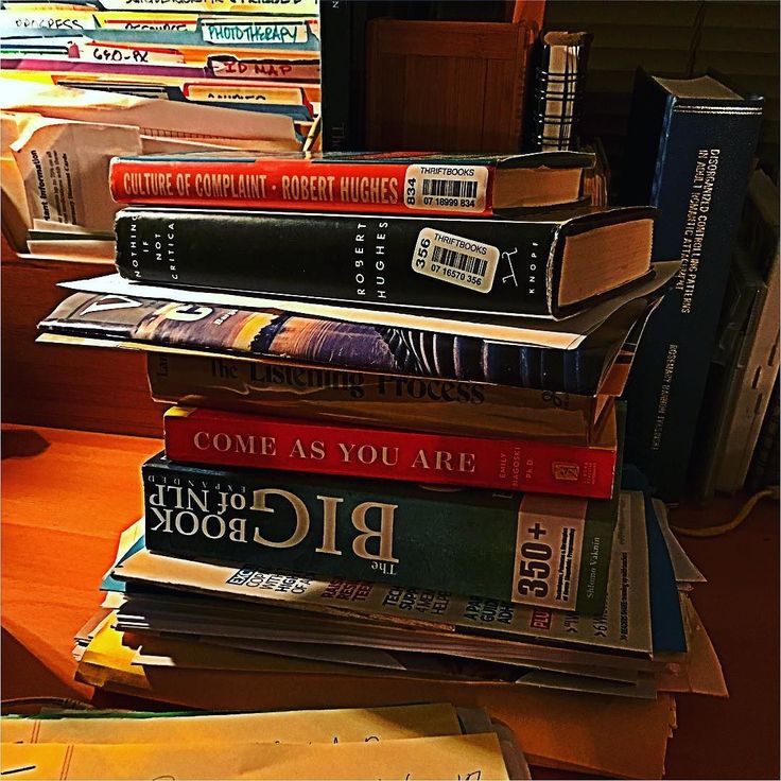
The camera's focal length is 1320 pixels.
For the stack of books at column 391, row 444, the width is 36 cm.
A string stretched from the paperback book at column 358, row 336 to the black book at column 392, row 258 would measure 4 cm.
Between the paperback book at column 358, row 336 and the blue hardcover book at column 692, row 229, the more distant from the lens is the blue hardcover book.
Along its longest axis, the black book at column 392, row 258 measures 25 cm.
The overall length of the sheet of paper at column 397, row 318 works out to 27 cm.
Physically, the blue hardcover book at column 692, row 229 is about 25 cm in length.
